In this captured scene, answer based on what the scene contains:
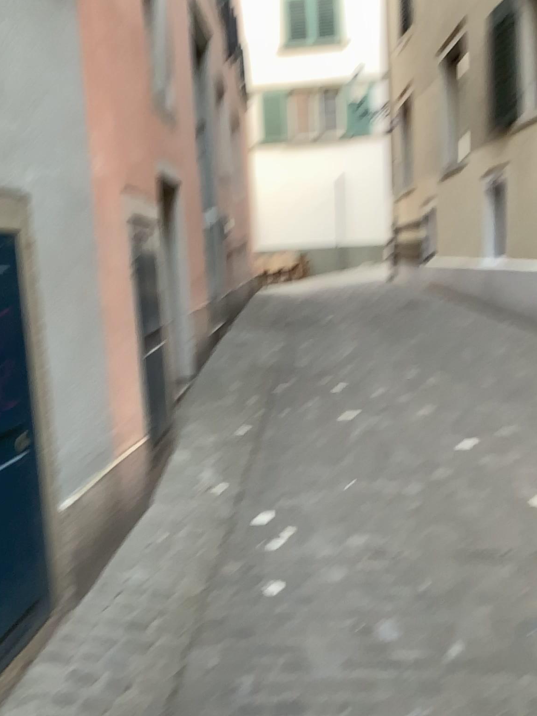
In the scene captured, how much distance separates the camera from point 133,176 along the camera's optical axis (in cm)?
375

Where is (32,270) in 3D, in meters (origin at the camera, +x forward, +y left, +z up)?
(2.42, 0.76, 0.28)

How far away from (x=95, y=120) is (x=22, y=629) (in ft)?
6.31

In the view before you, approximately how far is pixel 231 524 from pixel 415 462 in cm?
119

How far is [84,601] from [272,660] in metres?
0.75

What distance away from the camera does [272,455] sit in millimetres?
4362

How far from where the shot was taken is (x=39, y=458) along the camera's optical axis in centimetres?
242

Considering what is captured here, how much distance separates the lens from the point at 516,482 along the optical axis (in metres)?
3.67

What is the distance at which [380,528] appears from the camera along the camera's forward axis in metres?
3.28

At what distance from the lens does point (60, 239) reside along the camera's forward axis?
8.79 ft

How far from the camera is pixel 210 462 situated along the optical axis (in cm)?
424

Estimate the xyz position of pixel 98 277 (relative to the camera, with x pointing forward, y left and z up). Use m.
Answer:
(3.03, 0.69, 0.32)

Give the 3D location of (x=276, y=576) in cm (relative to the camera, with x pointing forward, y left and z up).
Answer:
(291, -3, -86)

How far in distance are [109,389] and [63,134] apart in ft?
3.31

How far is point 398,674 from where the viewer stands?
2.25 m

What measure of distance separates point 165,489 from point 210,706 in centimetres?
169

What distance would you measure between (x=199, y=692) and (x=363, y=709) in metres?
0.50

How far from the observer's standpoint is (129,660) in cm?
238
